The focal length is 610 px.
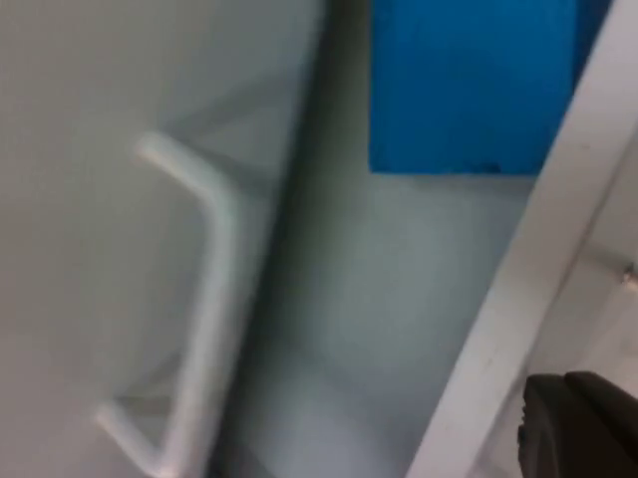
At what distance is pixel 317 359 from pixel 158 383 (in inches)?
3.81

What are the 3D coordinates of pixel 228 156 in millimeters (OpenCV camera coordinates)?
(-23, -23, 148)

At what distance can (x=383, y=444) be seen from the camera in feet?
0.74

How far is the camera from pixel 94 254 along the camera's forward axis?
4.97 inches

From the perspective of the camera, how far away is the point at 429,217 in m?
0.20

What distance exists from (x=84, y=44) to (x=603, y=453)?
0.11 m

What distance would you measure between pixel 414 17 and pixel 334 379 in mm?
134

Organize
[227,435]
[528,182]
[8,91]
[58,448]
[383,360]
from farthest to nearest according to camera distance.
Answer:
[227,435] > [383,360] > [528,182] > [58,448] > [8,91]

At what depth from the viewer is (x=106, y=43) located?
0.371 feet

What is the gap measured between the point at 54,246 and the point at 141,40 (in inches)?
1.69

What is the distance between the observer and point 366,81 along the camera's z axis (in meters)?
0.21

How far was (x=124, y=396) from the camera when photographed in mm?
146

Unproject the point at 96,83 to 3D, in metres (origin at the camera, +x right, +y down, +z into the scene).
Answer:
(-0.042, -0.031, 0.114)

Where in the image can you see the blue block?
(469, 84)

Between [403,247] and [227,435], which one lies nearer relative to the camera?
[403,247]

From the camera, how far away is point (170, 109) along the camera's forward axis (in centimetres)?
12.9

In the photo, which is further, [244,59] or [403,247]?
[403,247]

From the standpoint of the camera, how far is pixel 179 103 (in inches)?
5.14
